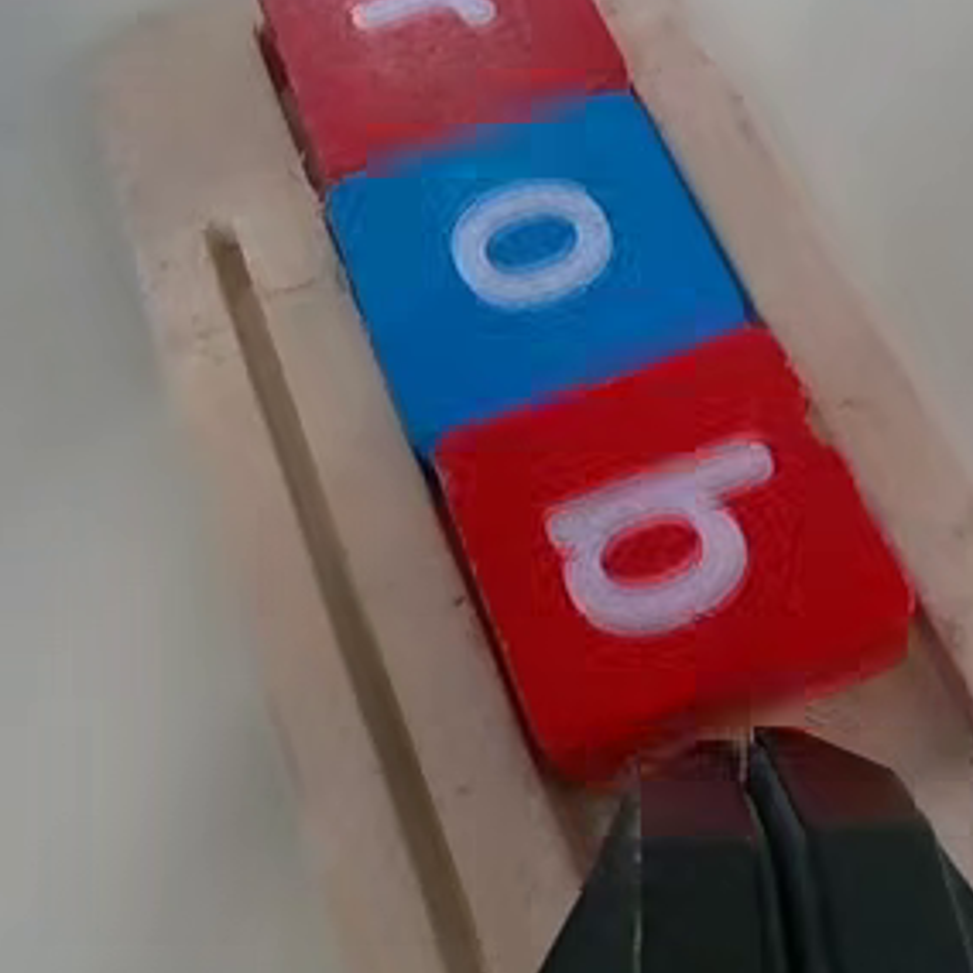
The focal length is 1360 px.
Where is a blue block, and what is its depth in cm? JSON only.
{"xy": [532, 258], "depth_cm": 11.8}
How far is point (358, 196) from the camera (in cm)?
12.4
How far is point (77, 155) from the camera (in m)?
0.151
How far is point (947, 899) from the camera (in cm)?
7.2
